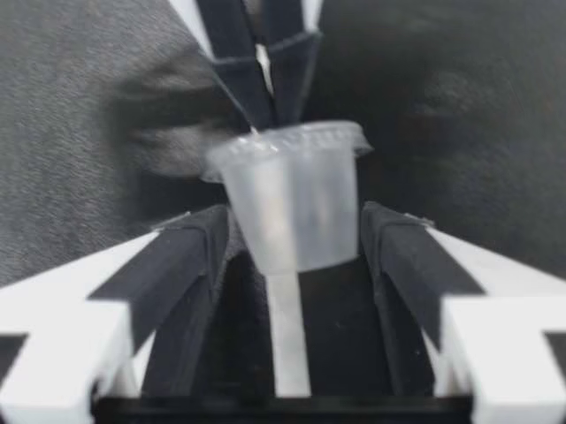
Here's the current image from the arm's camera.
Looking at this photo, what's the depth of pixel column 28, row 275? Answer: Estimated at 17.4 cm.
Which is closer: pixel column 399, row 129, pixel column 286, row 36? Answer: Pixel column 286, row 36, by the look of it.
Give the 3D distance separating pixel column 28, row 275 and pixel column 546, row 91. Answer: They're about 17.2 cm apart.
distance camera pixel column 119, row 162 Answer: That's 18.4 cm.
How much distance separates the camera from pixel column 520, row 77? Answer: About 18.0 cm from the camera.
